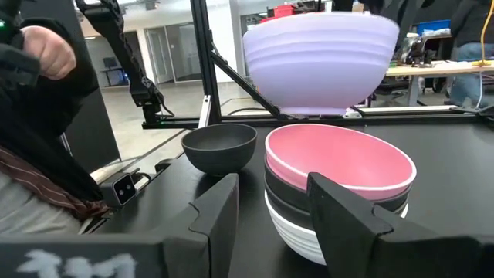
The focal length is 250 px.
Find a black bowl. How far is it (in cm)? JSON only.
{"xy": [224, 138], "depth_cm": 54.7}
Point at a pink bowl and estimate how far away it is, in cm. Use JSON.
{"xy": [333, 150], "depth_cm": 32.2}
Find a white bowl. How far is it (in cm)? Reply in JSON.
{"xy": [299, 238], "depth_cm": 23.3}
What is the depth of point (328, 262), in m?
0.084
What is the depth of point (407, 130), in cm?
60.1
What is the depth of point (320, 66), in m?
0.195
